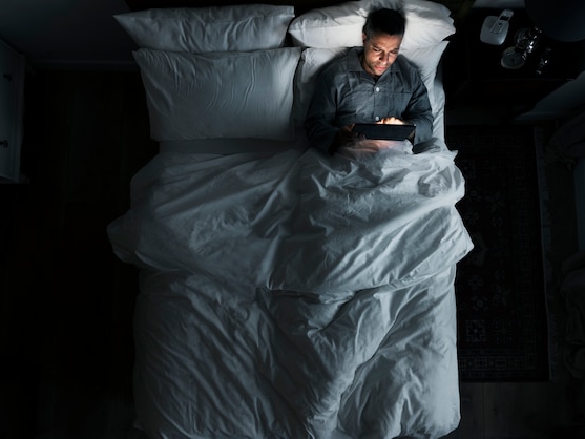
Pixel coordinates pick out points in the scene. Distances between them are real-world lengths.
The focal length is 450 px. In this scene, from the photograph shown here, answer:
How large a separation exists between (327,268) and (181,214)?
1.70ft

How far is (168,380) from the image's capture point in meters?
1.45

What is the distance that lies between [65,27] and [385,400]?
1873 millimetres

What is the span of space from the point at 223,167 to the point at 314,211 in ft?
1.27

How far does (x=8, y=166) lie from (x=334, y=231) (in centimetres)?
144

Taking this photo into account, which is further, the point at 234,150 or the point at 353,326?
the point at 234,150

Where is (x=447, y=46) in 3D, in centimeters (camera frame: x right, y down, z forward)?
(64, -71, 184)

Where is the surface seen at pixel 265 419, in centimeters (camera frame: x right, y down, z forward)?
(-9, 64, 144)

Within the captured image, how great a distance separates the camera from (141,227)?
4.98 feet

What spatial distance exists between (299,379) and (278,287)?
11.5 inches

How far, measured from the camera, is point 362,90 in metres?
1.71

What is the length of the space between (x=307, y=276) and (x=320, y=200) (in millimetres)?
258

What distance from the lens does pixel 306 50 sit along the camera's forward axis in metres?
1.70

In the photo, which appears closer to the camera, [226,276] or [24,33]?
[226,276]

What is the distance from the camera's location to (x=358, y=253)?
1.42 metres

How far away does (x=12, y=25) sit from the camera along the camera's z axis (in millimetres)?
1805

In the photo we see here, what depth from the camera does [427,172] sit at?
1.57 m

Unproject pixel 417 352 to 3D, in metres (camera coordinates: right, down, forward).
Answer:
(0.40, 0.43, 1.45)

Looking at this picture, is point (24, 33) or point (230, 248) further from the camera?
point (24, 33)

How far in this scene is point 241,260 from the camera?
1.48 meters

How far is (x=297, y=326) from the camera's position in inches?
56.0
